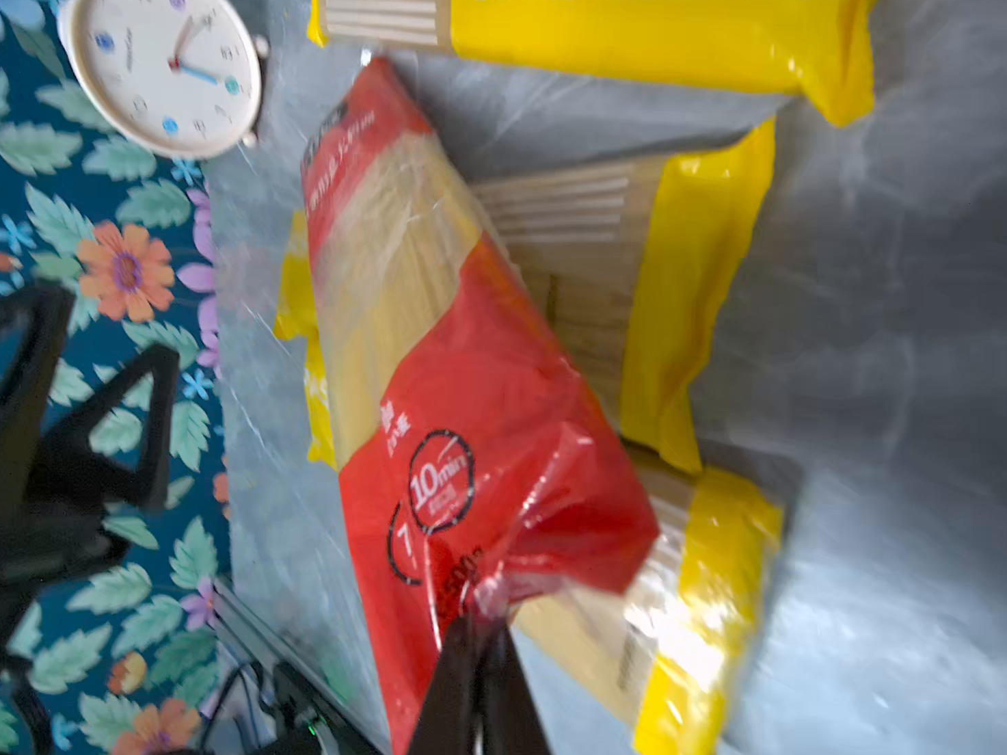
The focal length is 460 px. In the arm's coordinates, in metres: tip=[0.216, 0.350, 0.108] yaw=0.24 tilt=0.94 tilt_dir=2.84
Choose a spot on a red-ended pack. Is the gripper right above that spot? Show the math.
Red-ended pack: pixel (493, 496)
Where the gripper would land: (645, 544)
Gap right in the image: about 0.003 m
Gap up in the image: about 0.027 m
Image right, in the arm's axes = (cos(yaw), sin(yaw)) = (cos(0.24), sin(0.24)) = (0.971, 0.238)
Image up, in the arm's axes = (-sin(yaw), cos(yaw)) = (-0.238, 0.971)
Move = gap right * image right + gap up * image up = 0.003 * (0.971, 0.238) + 0.027 * (-0.238, 0.971) = (-0.004, 0.027) m
New position = tip + move = (0.216, 0.350) + (-0.004, 0.027) = (0.212, 0.377) m
Distance to move = sqrt((-0.004)^2 + 0.027^2) = 0.027 m
Lined up (within 0.02 m)? 0.027 >= 0.02, so no
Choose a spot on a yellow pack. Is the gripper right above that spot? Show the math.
Yellow pack: pixel (729, 34)
Where the gripper would land: (645, 544)
Gap right in the image: about 0.023 m
Gap up in the image: about 0.130 m
Image right, in the arm's axes = (cos(yaw), sin(yaw)) = (cos(0.24), sin(0.24)) = (0.971, 0.238)
Image up, in the arm's axes = (-sin(yaw), cos(yaw)) = (-0.238, 0.971)
Move = gap right * image right + gap up * image up = 0.023 * (0.971, 0.238) + 0.130 * (-0.238, 0.971) = (-0.009, 0.132) m
New position = tip + move = (0.216, 0.350) + (-0.009, 0.132) = (0.207, 0.482) m
Distance to move = sqrt((-0.009)^2 + 0.132^2) = 0.132 m
Lined up (within 0.02 m)? 0.132 >= 0.02, so no
